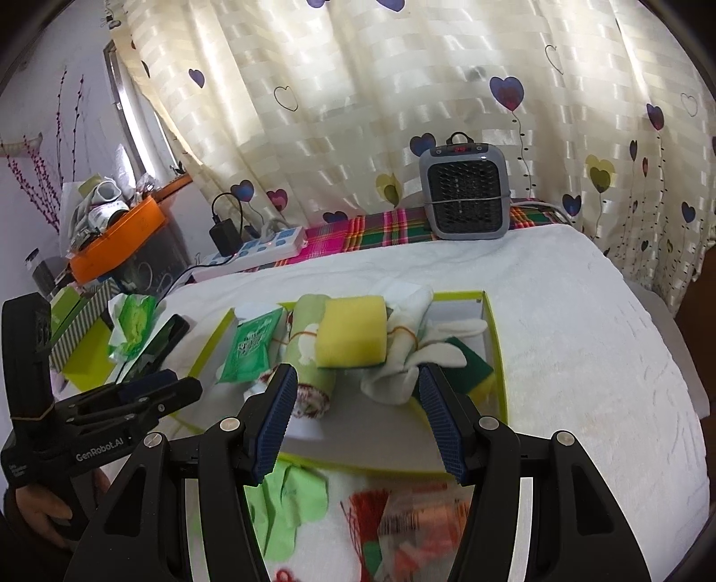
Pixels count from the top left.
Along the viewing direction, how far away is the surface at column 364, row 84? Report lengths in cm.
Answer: Around 34.9 cm
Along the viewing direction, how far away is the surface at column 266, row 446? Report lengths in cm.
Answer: Around 7.2 cm
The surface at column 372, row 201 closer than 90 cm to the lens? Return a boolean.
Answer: True
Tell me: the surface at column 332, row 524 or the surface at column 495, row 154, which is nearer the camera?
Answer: The surface at column 332, row 524
